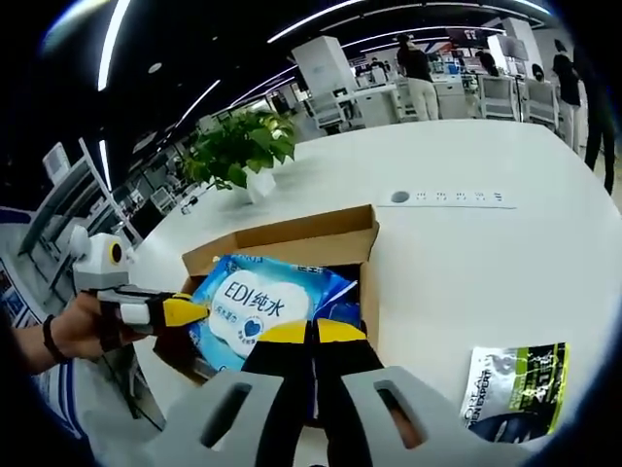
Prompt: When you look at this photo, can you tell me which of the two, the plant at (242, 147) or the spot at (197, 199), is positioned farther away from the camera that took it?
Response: the spot at (197, 199)

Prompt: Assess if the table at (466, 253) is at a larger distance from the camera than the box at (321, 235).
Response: no

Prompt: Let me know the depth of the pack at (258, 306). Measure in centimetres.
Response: approx. 15.5 cm

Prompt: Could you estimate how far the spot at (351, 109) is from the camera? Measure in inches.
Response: approx. 114.3 in

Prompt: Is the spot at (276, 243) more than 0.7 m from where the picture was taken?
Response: no

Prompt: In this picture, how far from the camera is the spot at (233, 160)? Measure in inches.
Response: approx. 20.8 in

